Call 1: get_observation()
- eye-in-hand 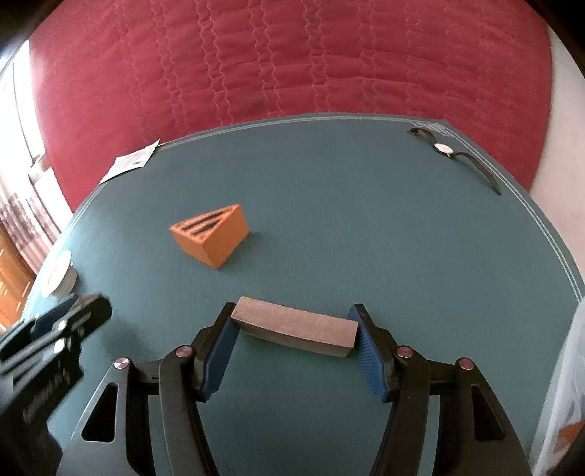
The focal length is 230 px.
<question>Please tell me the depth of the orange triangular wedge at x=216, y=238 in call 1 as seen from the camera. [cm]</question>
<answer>Around 14.8 cm</answer>
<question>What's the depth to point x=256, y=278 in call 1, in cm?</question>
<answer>Around 15.1 cm</answer>
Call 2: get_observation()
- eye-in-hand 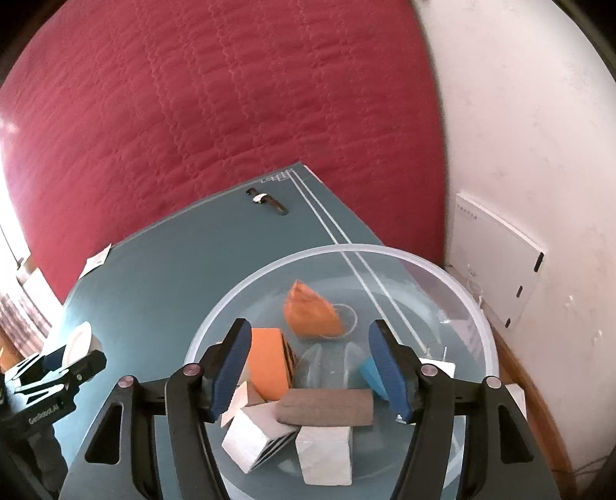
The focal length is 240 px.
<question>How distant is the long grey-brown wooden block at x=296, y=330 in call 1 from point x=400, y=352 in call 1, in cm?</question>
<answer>Around 4.7 cm</answer>
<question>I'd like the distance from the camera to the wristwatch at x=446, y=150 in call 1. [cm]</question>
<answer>Around 24.4 cm</answer>
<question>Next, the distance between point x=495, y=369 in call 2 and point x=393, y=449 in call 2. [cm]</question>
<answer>Around 8.0 cm</answer>
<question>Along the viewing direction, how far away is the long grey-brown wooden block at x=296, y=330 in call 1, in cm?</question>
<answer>Around 9.8 cm</answer>
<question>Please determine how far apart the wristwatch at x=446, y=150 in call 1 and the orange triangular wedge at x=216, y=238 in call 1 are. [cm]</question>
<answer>Around 31.6 cm</answer>
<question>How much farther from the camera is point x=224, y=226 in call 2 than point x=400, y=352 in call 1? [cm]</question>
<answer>33.7 cm</answer>
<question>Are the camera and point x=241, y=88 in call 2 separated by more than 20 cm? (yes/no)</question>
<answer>Yes</answer>
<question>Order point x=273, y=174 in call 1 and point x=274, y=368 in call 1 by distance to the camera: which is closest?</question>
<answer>Point x=274, y=368 in call 1</answer>
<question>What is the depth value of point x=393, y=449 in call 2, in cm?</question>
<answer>Around 10.8 cm</answer>
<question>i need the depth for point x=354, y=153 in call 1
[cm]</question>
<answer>Around 25.6 cm</answer>
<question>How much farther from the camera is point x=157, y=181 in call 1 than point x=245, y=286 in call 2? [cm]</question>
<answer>6.7 cm</answer>
